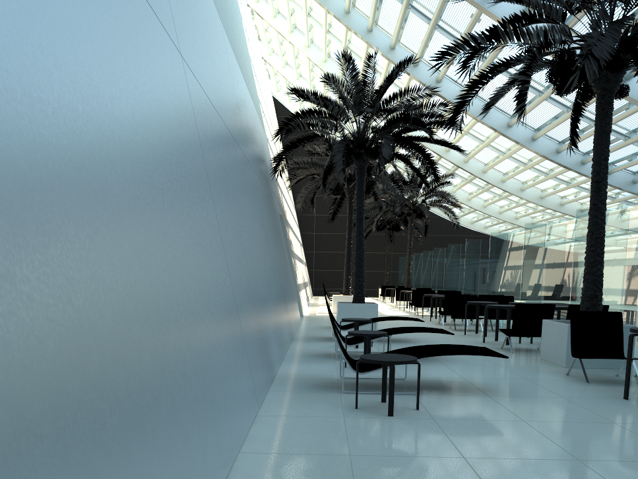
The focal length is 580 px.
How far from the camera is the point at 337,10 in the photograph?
2119cm

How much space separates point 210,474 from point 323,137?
39.6 ft

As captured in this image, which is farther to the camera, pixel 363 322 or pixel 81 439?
pixel 363 322

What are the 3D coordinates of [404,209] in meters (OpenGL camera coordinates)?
(4.08, 1.35, -28.17)

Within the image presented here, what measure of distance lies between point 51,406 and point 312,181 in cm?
1901

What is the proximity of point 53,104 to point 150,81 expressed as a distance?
6.00 feet

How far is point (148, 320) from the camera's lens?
2.67 meters

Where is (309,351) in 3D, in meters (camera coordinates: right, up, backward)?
(-0.17, -1.91, -9.78)

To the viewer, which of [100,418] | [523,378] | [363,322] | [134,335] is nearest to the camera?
[100,418]

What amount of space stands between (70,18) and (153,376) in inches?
62.3

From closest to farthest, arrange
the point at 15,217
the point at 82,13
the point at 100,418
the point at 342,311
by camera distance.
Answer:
1. the point at 15,217
2. the point at 100,418
3. the point at 82,13
4. the point at 342,311

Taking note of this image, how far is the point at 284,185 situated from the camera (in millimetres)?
26352

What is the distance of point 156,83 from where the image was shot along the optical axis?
4.15 meters

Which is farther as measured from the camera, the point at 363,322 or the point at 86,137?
the point at 363,322

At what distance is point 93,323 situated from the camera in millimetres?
2038

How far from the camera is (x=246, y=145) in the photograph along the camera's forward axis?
10544 mm

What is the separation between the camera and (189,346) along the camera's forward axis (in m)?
3.28

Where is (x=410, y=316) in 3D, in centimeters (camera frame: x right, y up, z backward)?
(315, -263, -1978)

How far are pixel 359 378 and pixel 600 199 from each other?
483cm

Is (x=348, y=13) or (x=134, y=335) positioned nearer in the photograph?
(x=134, y=335)

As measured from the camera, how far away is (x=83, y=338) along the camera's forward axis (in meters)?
1.92

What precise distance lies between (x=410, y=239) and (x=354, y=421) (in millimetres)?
23452

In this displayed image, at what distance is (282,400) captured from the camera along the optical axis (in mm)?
5755
